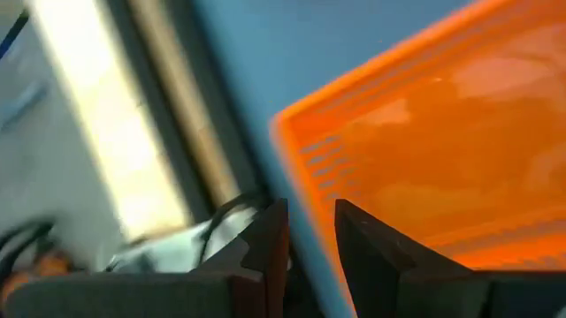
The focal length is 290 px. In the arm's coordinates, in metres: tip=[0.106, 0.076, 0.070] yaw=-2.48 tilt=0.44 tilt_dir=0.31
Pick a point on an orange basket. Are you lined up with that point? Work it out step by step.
Orange basket: pixel (425, 138)
Spot straight below the gripper: (348, 172)
Error right in the image ≈ 0.040 m
Error up in the image ≈ 0.021 m
Image right, in the arm's axes = (cos(yaw), sin(yaw)) = (cos(-2.48), sin(-2.48)) = (-0.789, -0.614)
Image up, in the arm's axes = (-sin(yaw), cos(yaw)) = (0.614, -0.789)
Move = error right * image right + error up * image up = 0.040 * (-0.789, -0.614) + 0.021 * (0.614, -0.789) = (-0.019, -0.041) m
Goal = tip + move = (0.106, 0.076) + (-0.019, -0.041) = (0.087, 0.035) m
Distance to move = sqrt((-0.019)^2 + (-0.041)^2) = 0.045 m
Lined up (within 0.02 m)? 0.045 >= 0.02, so no
